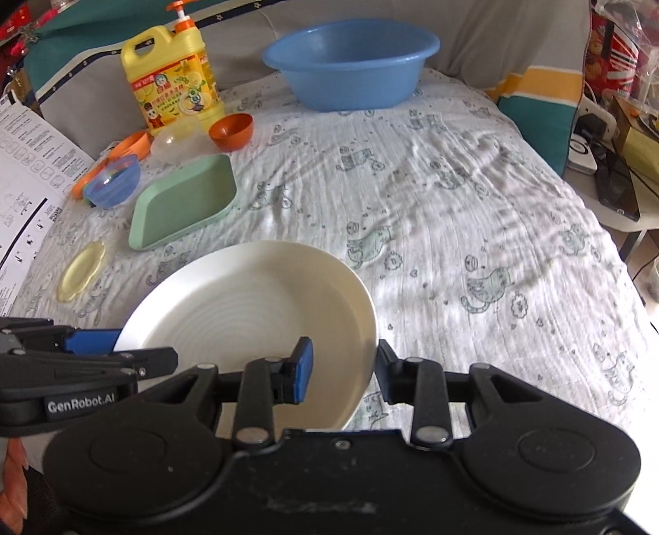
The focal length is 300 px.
From the viewpoint of this photo, point x=136, y=490 is 3.3 cm away.
The distance between the camera and point x=123, y=347 comes out to 16.9 cm.
The camera's distance to point x=215, y=124 is greater than its distance to point x=359, y=214 by 11.0 cm.
From where the picture was taken, point x=128, y=63 is about 33.1 cm away.
